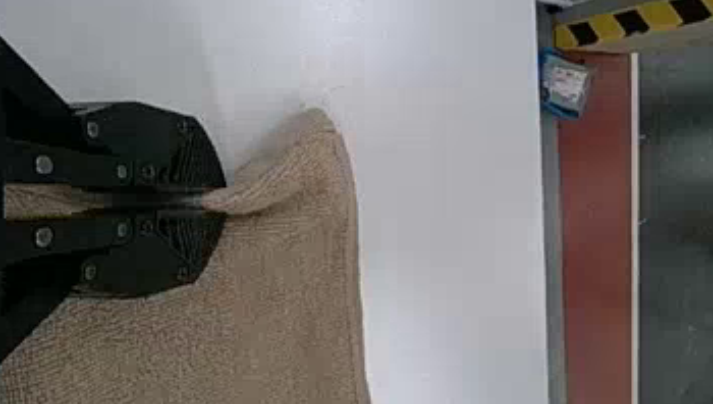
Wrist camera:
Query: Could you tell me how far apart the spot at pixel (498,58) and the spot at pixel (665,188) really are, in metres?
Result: 3.255
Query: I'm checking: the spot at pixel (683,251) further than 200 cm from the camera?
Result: yes
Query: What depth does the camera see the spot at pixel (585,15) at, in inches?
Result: 69.5
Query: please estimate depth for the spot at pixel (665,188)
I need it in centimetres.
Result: 291.4
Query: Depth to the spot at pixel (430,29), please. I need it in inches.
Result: 12.0
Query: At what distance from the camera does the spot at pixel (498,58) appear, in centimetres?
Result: 34.4
